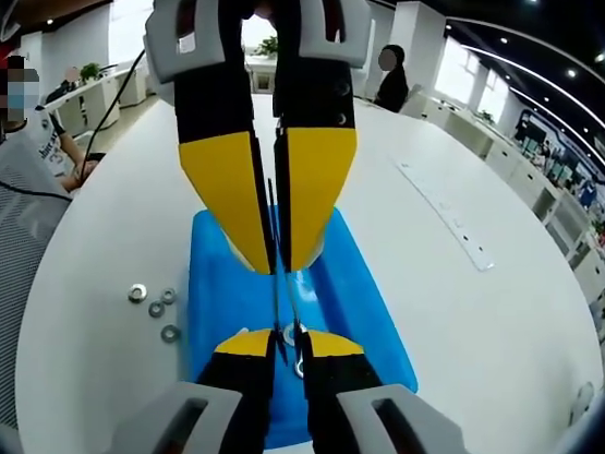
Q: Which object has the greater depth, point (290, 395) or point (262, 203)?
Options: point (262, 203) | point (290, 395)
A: point (290, 395)
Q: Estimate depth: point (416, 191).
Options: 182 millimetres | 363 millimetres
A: 363 millimetres
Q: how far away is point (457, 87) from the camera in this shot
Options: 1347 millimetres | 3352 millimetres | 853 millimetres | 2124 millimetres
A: 3352 millimetres
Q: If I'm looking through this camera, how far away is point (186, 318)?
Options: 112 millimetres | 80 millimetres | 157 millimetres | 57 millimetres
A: 157 millimetres
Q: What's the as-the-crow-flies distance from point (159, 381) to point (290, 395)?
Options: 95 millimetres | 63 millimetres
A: 95 millimetres
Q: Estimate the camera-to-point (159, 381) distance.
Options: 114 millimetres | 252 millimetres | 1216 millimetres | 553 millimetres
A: 114 millimetres
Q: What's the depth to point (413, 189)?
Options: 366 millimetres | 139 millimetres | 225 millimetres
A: 366 millimetres
